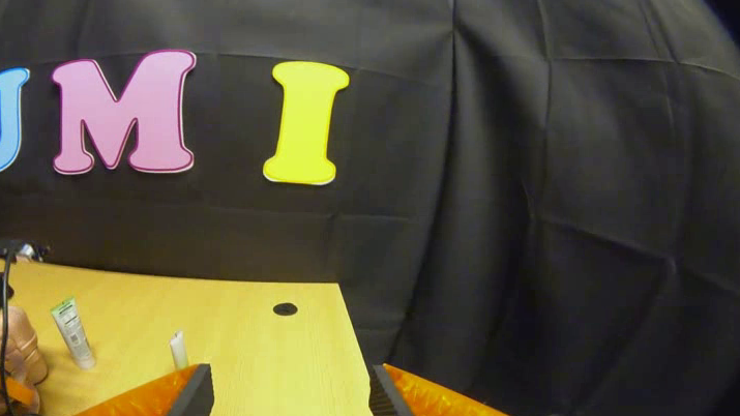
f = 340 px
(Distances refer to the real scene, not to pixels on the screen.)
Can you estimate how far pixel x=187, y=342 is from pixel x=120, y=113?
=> 53.9 centimetres
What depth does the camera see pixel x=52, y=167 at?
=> 48.1 centimetres
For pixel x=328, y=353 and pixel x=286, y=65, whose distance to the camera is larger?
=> pixel x=286, y=65
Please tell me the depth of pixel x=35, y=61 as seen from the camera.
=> 38.1 centimetres
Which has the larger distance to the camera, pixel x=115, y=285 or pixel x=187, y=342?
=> pixel x=115, y=285
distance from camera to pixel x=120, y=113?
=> 51.4 centimetres
